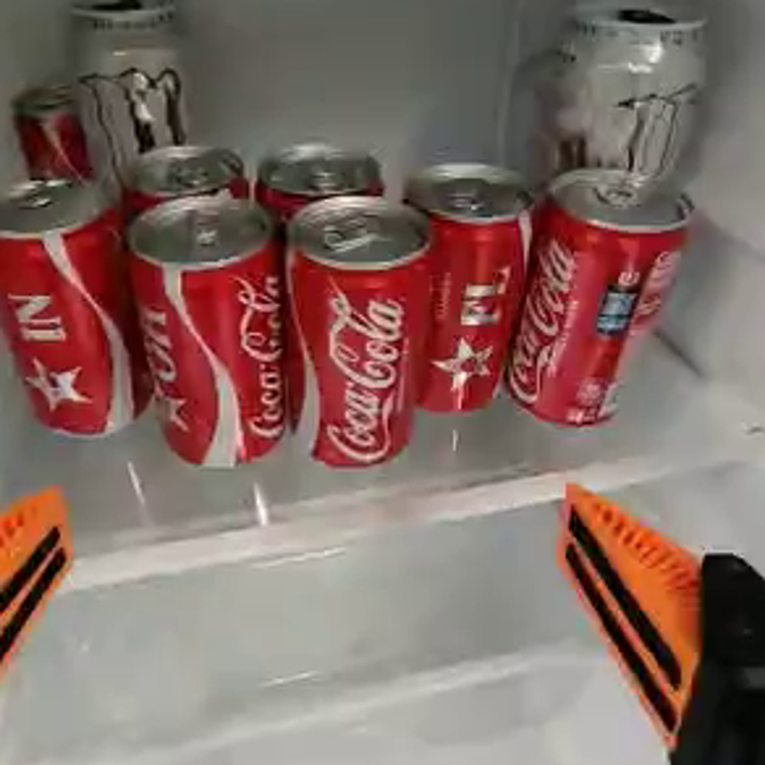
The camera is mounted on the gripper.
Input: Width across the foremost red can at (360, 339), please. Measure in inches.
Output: 1.9 in
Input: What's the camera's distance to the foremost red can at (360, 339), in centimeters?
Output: 22.5 cm
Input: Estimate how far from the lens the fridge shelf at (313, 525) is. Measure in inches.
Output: 9.9 in
